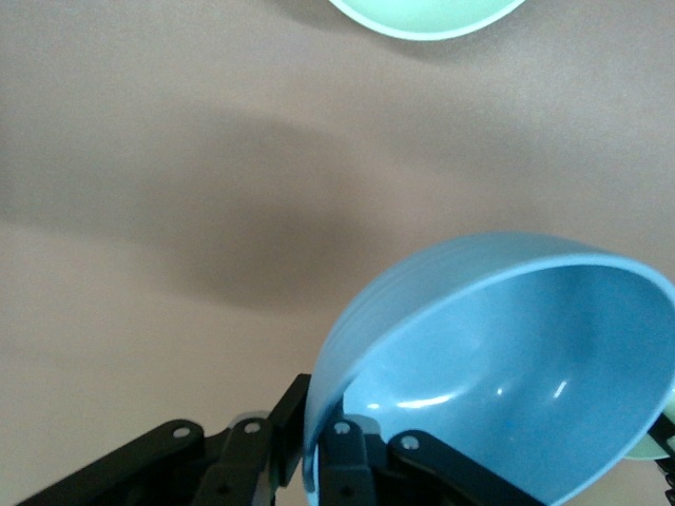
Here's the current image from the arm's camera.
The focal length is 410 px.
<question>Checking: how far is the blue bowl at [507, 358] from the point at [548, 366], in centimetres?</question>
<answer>about 1.6 cm</answer>
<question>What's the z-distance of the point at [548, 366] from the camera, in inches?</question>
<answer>about 6.8 in</answer>
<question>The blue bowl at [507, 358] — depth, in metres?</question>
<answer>about 0.180 m</answer>
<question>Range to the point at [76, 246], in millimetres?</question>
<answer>about 277 mm</answer>
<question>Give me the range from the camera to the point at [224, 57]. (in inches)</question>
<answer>about 9.0 in</answer>
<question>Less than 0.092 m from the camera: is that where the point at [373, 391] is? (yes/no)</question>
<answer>no</answer>
